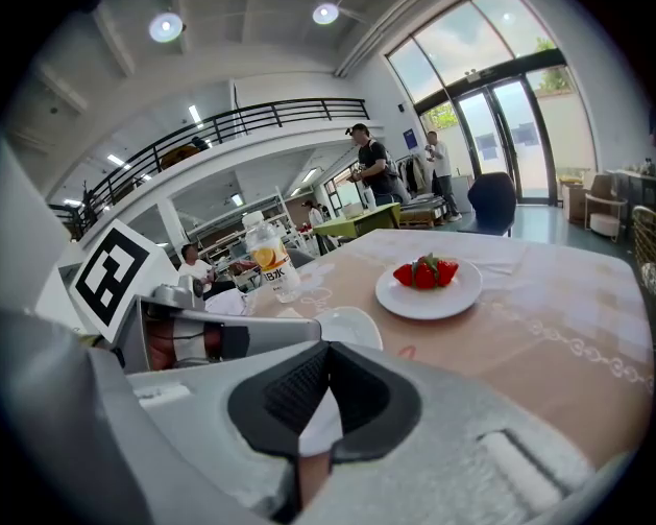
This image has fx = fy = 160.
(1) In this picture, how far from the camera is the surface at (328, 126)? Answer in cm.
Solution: Close to 282.7 cm.
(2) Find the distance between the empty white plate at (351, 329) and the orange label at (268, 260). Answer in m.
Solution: Best guess: 0.196 m.
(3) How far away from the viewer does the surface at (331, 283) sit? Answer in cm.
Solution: Roughly 33.5 cm from the viewpoint.
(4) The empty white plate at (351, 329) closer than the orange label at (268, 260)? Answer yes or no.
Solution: yes
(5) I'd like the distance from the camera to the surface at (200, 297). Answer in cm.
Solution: Depth: 12.1 cm.
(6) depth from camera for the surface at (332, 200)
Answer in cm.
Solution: That's 507.2 cm.
